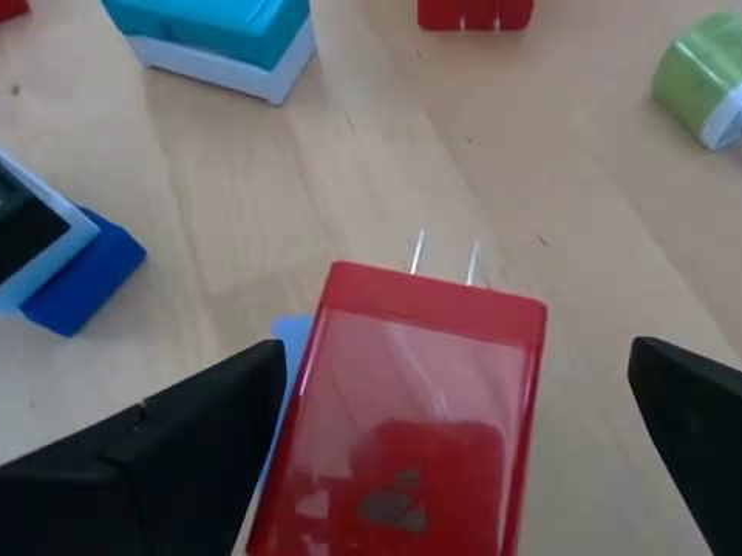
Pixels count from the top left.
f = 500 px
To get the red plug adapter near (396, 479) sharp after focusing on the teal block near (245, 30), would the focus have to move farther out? no
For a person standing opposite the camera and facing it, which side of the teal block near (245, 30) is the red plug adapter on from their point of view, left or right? left
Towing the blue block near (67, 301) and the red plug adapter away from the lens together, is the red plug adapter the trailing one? yes
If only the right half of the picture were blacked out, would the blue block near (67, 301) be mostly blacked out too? no
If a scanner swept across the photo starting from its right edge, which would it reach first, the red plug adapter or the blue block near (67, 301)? the red plug adapter
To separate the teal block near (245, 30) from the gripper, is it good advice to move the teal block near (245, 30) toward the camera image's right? no
